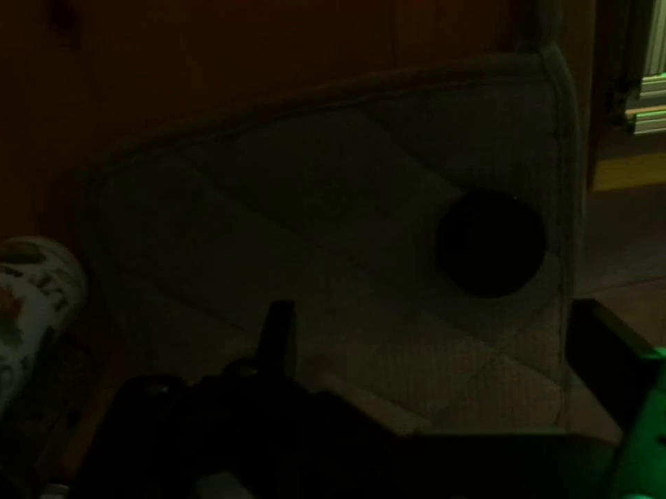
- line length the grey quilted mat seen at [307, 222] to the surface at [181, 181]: 5.4 cm.
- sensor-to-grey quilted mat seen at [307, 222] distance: 21.6 cm.
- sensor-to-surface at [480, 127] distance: 20.4 cm.
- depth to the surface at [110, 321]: 23.4 cm.
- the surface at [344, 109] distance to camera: 19.9 cm.
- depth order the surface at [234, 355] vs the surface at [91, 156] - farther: The surface at [234, 355].
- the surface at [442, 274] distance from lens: 23.1 cm.
